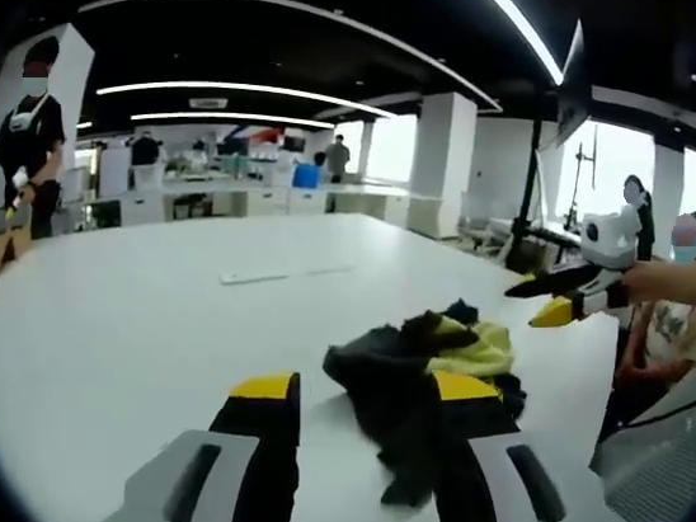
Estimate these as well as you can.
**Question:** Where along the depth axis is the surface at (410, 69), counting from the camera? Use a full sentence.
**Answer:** Looking through the camera, the surface at (410, 69) is about 11.0 feet away.

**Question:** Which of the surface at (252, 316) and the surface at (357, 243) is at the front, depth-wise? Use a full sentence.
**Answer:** Of the two, the surface at (252, 316) and the surface at (357, 243), the one nearest the camera is the surface at (252, 316).

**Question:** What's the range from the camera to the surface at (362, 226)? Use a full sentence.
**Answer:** From the lens, the surface at (362, 226) is about 3.5 feet away.

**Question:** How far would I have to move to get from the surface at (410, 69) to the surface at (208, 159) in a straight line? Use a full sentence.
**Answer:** In the real scene, the surface at (410, 69) and the surface at (208, 159) are separated by 14.6 feet, point to point.

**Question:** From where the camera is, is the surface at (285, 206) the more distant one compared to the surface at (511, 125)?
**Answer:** No.

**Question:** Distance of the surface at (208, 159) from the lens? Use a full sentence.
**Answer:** The camera is separated from the surface at (208, 159) by 16.7 feet.

